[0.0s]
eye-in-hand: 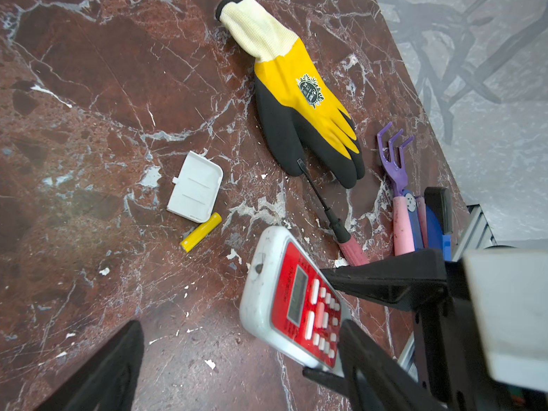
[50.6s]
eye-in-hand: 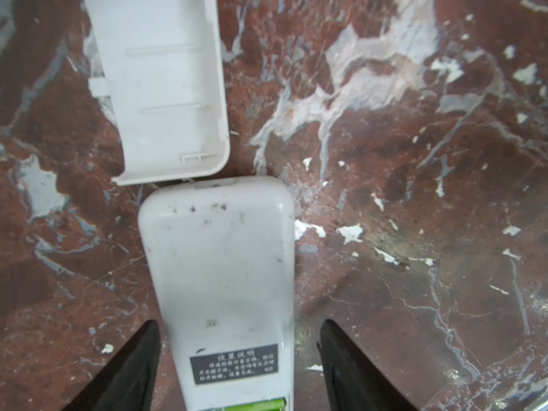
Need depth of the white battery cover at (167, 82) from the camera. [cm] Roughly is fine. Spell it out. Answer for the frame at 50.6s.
seven centimetres

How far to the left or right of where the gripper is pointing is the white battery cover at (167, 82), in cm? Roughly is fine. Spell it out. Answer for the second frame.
two centimetres left

